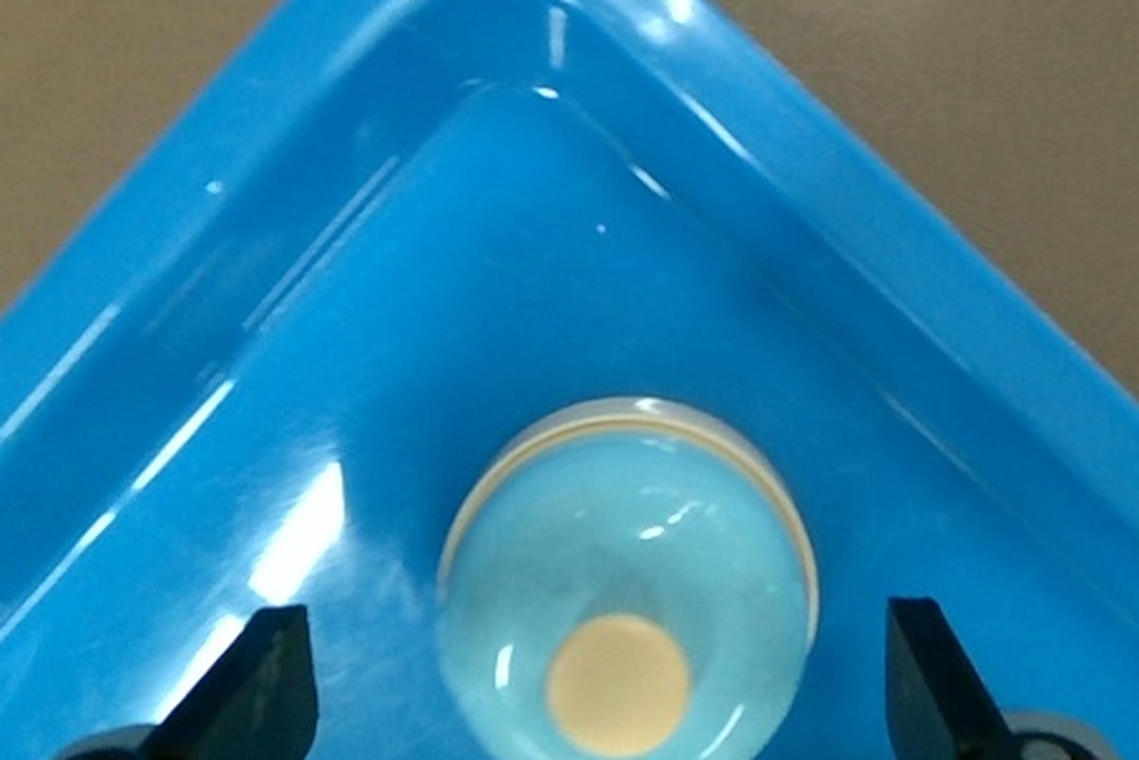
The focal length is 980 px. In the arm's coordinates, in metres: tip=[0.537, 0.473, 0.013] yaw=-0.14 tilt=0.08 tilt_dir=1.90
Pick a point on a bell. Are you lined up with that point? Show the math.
Bell: pixel (627, 625)
Spot straight below the gripper: (600, 620)
Gap right in the image ≈ 0.006 m
Gap up in the image ≈ 0.008 m
Image right, in the arm's axes = (cos(yaw), sin(yaw)) = (cos(-0.14), sin(-0.14)) = (0.990, -0.140)
Image up, in the arm's axes = (-sin(yaw), cos(yaw)) = (0.140, 0.990)
Move = gap right × image right + gap up × image up = 0.006 × (0.990, -0.140) + 0.008 × (0.140, 0.990) = (0.007, 0.007) m
Goal = tip + move = (0.537, 0.473) + (0.007, 0.007) = (0.544, 0.480) m
Distance to move = √(0.007² + 0.007²) = 0.010 m
Lined up (within 0.02 m)? 0.010 < 0.02, so yes
